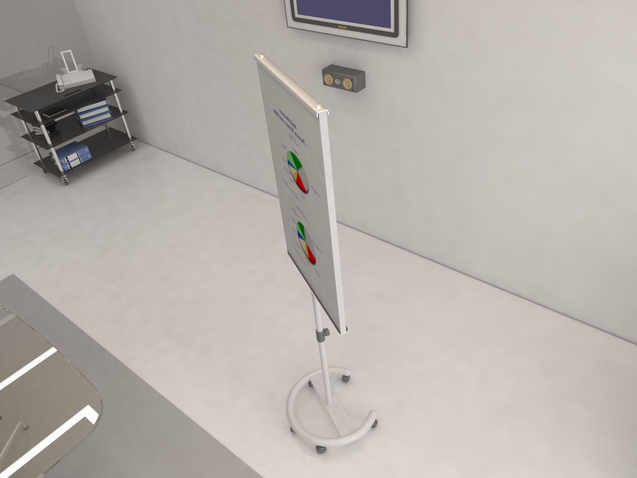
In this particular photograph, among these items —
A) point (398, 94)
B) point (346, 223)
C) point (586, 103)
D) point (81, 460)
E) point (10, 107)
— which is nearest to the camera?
point (586, 103)

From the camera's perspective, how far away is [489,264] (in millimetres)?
3973

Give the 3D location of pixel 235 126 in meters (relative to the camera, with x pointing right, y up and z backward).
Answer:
(-0.77, 1.04, -5.12)

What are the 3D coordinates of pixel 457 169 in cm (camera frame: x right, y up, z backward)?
(94, 47, -372)

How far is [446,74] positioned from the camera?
340 centimetres

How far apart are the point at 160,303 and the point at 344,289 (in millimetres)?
1413

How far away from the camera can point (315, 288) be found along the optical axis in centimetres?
262

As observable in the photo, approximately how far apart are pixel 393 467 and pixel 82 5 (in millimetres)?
5423

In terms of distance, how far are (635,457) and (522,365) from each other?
2.52ft

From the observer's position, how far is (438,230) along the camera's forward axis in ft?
13.6

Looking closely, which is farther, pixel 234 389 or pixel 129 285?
pixel 129 285

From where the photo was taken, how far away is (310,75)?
415 cm

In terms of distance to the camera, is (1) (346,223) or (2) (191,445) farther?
(1) (346,223)

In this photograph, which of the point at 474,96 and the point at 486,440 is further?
the point at 474,96

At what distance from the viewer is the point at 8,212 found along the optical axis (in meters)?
5.50

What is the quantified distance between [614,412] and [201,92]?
4.18 metres

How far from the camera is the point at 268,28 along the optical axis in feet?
13.7

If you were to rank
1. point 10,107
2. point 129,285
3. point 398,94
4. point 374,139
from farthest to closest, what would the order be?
point 10,107 > point 129,285 > point 374,139 > point 398,94

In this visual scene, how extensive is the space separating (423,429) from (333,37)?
2621 millimetres

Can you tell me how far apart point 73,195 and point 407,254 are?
351 centimetres

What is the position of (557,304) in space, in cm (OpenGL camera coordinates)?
(163, -45, -377)

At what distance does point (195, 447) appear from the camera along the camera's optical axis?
127 inches

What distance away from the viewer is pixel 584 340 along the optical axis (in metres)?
3.58
